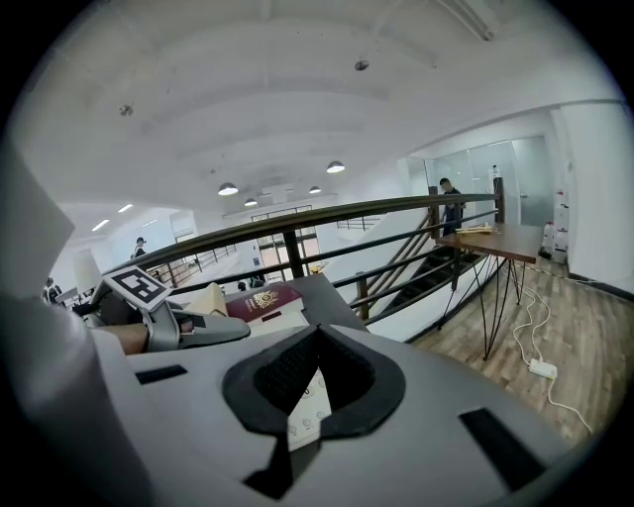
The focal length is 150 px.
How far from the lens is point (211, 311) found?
0.257 metres

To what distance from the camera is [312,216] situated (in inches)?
27.48

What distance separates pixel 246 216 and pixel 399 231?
6.613 m

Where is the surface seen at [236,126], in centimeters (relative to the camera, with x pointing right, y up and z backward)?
(-195.6, 299.0, -267.6)

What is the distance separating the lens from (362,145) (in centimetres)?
416.6

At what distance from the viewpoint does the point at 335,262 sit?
2.432 metres

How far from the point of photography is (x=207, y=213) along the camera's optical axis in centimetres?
516.7

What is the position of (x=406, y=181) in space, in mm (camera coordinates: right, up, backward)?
(2396, 1900, -3509)

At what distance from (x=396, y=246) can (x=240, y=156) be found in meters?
5.020

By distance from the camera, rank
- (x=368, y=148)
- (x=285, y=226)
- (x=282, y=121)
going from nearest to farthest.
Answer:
(x=285, y=226), (x=282, y=121), (x=368, y=148)

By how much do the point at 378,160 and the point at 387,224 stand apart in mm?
2703

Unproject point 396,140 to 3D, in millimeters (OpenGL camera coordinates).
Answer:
(1949, 2777, -2965)

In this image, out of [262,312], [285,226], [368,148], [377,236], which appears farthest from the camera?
[368,148]

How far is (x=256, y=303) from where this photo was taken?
37.8cm

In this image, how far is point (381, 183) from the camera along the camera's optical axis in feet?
14.127

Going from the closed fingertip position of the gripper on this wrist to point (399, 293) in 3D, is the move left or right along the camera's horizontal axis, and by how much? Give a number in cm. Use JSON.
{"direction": "right", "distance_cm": 158.5}

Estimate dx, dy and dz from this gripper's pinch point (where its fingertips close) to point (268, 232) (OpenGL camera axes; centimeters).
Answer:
(-22.2, 14.3, -56.4)

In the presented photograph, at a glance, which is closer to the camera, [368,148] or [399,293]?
[399,293]

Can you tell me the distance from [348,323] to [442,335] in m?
1.207

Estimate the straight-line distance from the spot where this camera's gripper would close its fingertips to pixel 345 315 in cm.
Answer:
27.8

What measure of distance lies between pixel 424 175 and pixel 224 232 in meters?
5.568

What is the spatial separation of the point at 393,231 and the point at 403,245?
0.334 m

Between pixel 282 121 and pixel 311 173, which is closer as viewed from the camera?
pixel 282 121

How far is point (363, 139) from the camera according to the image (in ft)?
13.074

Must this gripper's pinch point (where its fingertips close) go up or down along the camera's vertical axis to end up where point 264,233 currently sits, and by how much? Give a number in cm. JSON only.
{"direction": "up", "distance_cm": 13.8}

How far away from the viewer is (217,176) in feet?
14.545

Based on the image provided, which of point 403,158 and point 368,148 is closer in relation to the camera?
point 403,158
